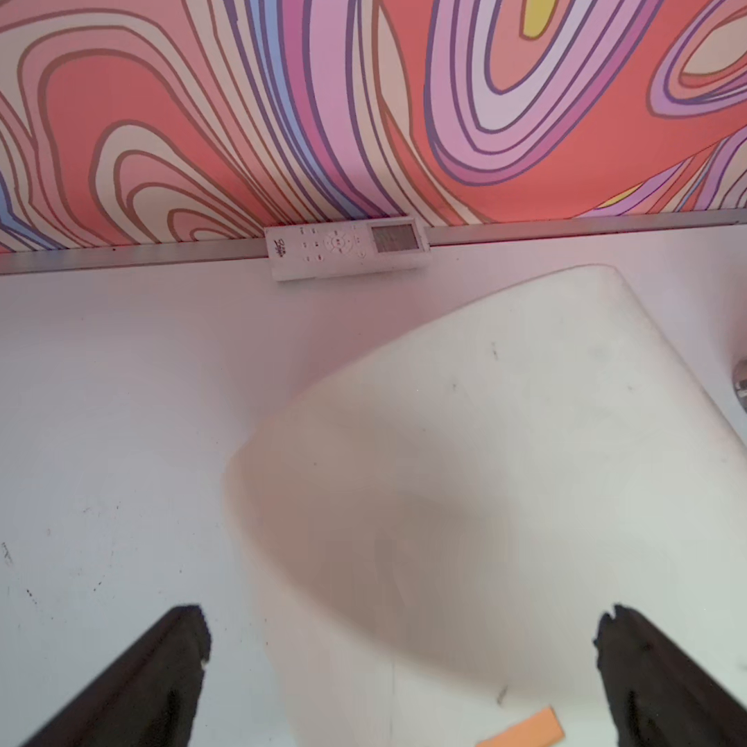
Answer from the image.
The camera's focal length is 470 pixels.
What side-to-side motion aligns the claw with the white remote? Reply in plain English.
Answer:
For the white remote: 4.9 cm to the left.
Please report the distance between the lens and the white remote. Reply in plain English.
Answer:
43.6 cm.
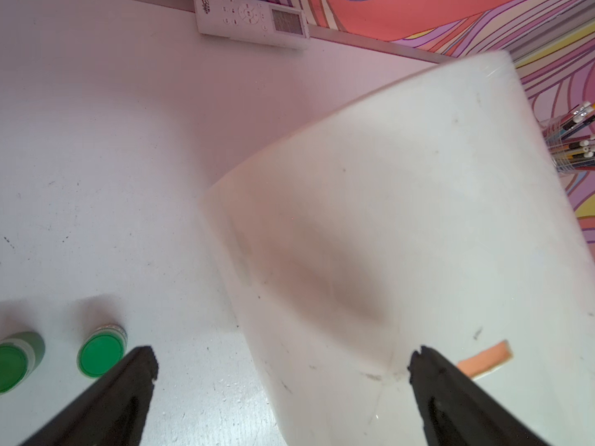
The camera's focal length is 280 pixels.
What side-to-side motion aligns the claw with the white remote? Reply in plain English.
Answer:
For the white remote: 3.9 cm to the left.
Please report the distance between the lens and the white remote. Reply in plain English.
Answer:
34.9 cm.
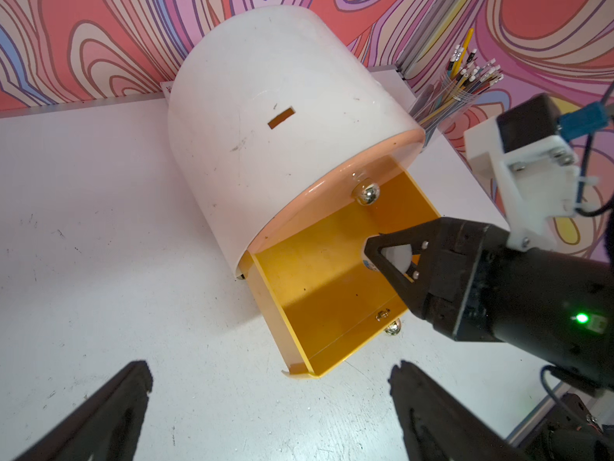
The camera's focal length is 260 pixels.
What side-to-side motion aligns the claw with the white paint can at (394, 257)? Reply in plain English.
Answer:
For the white paint can at (394, 257): 11.1 cm to the right.
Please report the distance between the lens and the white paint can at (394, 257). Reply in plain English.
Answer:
23.2 cm.
